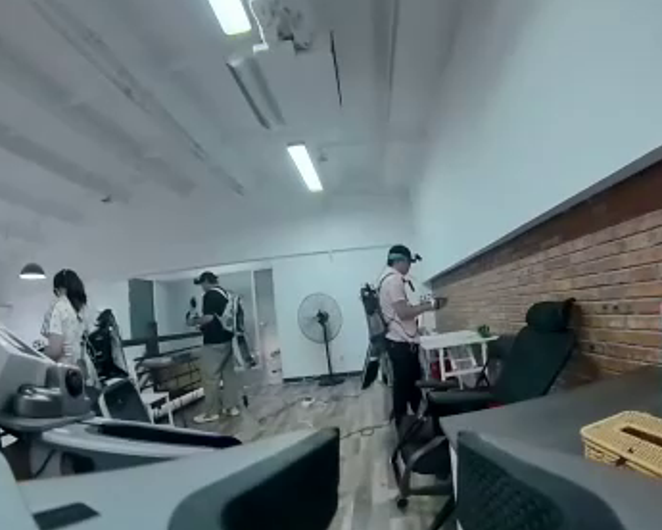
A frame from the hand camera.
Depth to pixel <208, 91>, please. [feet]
~9.6 feet
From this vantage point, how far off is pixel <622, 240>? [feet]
~2.5 feet
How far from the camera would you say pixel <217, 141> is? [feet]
~12.8 feet
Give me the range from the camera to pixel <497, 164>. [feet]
~5.1 feet
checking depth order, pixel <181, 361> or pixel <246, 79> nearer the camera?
pixel <246, 79>
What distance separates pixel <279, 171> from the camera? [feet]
~15.8 feet
